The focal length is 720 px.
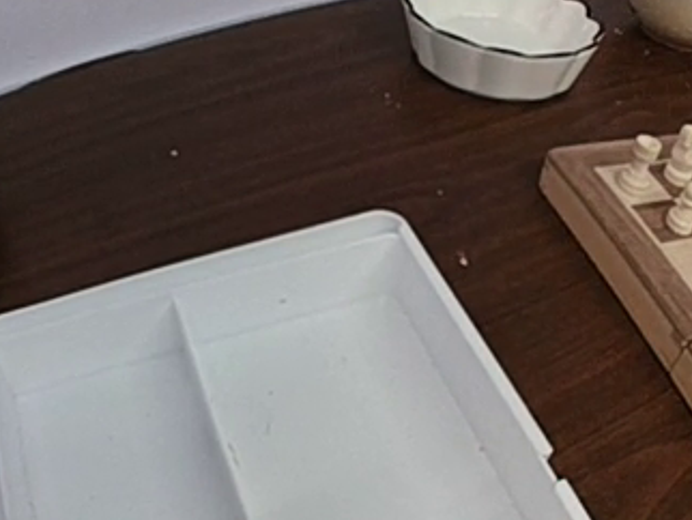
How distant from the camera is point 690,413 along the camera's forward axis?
29.9cm

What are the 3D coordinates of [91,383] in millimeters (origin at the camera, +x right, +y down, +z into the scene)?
(-109, 51, 292)

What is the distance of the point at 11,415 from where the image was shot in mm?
270

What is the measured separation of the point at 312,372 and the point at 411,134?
190 mm

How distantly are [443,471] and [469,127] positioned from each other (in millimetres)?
243

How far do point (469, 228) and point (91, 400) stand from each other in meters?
0.208

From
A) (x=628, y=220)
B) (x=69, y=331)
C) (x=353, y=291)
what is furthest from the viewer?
(x=628, y=220)

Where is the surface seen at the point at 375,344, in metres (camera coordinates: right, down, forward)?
(0.013, 0.037, 0.315)

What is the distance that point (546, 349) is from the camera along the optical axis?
0.322 meters

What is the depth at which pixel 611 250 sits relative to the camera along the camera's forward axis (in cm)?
34.7

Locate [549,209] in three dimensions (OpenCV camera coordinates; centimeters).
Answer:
(11.3, -2.9, 39.3)

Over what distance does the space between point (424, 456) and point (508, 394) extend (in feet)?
0.152

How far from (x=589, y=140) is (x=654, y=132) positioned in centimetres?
5.6

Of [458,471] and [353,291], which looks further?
[353,291]

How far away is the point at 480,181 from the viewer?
40.7 cm

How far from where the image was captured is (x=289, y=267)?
305 mm

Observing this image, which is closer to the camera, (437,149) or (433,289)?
(433,289)

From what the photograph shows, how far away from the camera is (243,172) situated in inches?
15.83

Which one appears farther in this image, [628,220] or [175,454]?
[628,220]

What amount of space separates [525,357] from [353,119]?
0.197 metres

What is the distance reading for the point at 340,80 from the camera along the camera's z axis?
18.75 inches

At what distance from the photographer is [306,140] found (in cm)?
42.6

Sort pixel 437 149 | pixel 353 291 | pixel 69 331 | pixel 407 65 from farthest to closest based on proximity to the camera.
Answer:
pixel 407 65 > pixel 437 149 > pixel 353 291 > pixel 69 331
